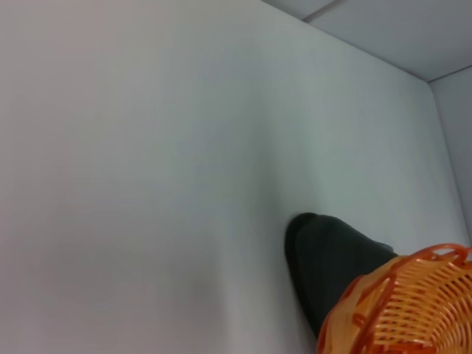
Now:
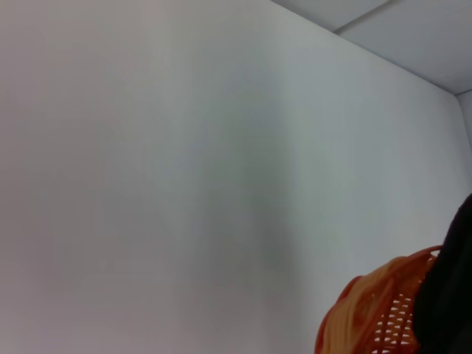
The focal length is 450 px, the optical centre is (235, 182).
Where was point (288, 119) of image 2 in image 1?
[256, 111]
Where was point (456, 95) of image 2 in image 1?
[429, 82]
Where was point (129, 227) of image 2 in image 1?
[86, 227]
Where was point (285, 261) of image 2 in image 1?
[254, 255]
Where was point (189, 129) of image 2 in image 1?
[151, 123]
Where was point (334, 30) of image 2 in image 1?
[303, 18]
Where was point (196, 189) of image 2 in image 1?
[159, 185]
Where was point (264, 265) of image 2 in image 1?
[232, 260]
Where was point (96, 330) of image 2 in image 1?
[52, 335]
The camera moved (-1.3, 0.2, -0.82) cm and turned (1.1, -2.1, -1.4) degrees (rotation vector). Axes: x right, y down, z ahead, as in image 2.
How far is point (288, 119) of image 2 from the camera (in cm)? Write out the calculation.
Match in image 1: (256, 111)
Lens distortion: small
Corrected for the turn = (256, 111) rotated by (-1.1, 2.1, 1.4) degrees = (274, 120)
Parallax in x = 274 - 288 = -14 px
Pixels from centre = 274 - 235 = 39 px
Depth = (focal length * move right - pixels from centre * move ahead) / parallax = (450 * (-1.3) - 39 * (-0.82)) / (-14) = (-585 - (-31.98)) / (-14) = -553.02 / (-14) = 39.5 cm
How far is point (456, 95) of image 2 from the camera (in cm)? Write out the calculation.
Match in image 1: (429, 82)
Lens distortion: small
Corrected for the turn = (429, 82) rotated by (-1.1, 2.1, 1.4) degrees = (450, 94)
Parallax in x = 450 - 456 = -6 px, too small to triangulate
Estimated depth: about 74.1 cm
